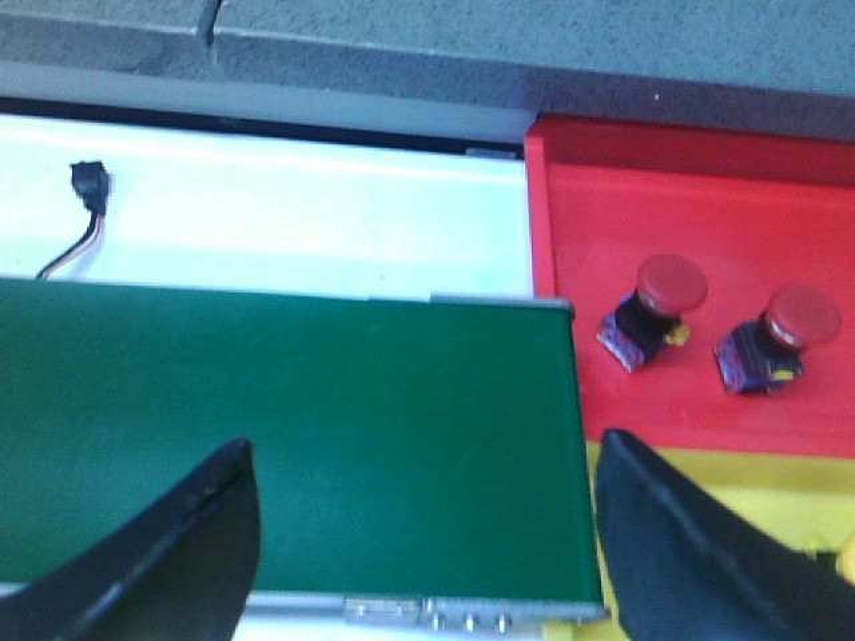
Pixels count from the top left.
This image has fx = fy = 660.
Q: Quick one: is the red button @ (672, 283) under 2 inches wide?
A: yes
